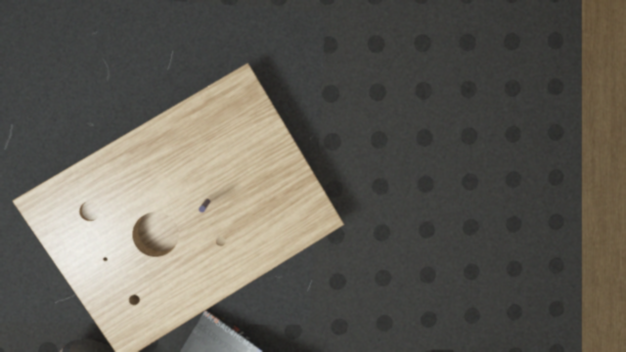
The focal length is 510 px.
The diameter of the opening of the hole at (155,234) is 4 cm.
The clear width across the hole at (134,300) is 1 cm.
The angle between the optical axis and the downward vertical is 8°.
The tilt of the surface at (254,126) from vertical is 90°.
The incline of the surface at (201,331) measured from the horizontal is 21°.
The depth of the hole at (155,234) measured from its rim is 2 cm.
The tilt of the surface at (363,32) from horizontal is 0°.
